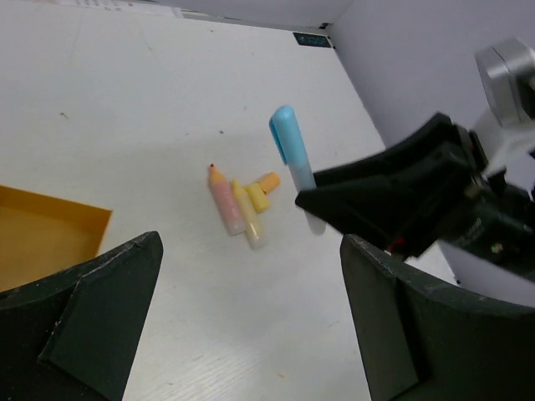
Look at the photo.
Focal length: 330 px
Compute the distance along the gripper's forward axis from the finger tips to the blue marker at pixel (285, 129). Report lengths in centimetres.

10.7

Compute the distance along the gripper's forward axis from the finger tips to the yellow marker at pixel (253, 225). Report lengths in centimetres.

18.0

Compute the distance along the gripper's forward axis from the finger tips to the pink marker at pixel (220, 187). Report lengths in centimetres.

21.6

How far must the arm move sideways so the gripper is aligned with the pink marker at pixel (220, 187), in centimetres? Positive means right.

-5.2

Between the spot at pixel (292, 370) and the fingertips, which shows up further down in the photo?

the spot at pixel (292, 370)

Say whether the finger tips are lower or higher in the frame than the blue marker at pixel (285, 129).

lower

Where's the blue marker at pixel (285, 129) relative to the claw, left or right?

right

